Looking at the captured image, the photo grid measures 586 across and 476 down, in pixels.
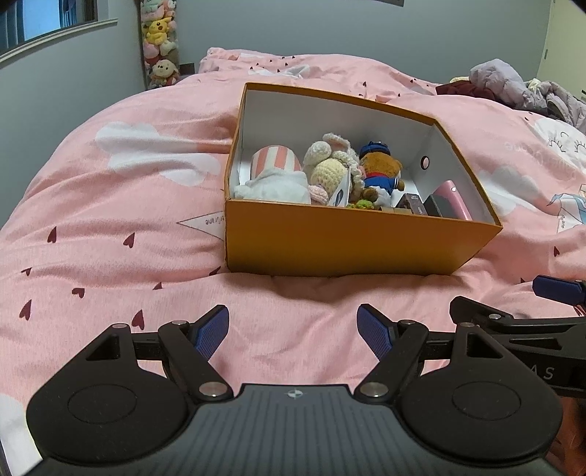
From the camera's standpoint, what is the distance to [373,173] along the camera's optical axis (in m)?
0.337

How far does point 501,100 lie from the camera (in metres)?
0.500

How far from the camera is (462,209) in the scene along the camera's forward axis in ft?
0.962

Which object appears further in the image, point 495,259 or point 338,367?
point 495,259

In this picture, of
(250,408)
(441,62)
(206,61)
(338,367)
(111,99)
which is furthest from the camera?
(441,62)

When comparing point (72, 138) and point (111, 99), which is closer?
point (72, 138)

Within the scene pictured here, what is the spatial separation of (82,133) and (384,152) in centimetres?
39.8

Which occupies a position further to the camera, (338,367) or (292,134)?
(292,134)

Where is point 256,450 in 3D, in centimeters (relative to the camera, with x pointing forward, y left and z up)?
(4.1, 0.7, -4.0)

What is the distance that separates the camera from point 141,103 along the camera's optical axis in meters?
0.289

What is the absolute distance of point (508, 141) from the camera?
316 millimetres

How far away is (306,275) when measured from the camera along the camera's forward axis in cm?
28.1

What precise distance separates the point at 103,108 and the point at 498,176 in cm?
178.5

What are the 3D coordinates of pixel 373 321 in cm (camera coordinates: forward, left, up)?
(11.6, -3.6, -3.6)

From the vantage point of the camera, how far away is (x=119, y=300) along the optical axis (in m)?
0.156

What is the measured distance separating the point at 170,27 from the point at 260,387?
2.058 meters

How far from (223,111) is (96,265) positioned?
268 mm

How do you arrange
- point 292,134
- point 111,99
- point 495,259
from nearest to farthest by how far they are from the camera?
point 495,259, point 292,134, point 111,99

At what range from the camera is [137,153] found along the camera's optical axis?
248mm

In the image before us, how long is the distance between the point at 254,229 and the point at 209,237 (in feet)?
0.205

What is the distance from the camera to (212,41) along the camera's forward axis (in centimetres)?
146.8

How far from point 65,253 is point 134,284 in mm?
63

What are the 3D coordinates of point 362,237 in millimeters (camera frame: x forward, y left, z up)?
(233, -59, 4)
